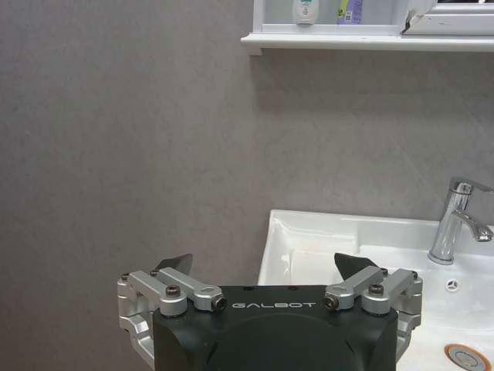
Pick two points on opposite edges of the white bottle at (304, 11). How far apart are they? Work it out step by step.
Real span ≈ 4.8 cm
Opposite edges: (292, 11), (318, 11)
Span in pixels = 318 - 292 = 26 px
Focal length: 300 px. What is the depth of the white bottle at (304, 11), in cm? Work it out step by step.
Distance from the camera = focal length * real span / span in pixels = 300 * 4.8 / 26 = 55.4 cm
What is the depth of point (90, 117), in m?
0.756
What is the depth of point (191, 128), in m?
0.742
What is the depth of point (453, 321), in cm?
62.8
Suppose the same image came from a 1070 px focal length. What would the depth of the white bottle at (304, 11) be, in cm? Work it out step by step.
Distance from the camera = focal length * real span / span in pixels = 1070 * 4.8 / 26 = 197.5 cm
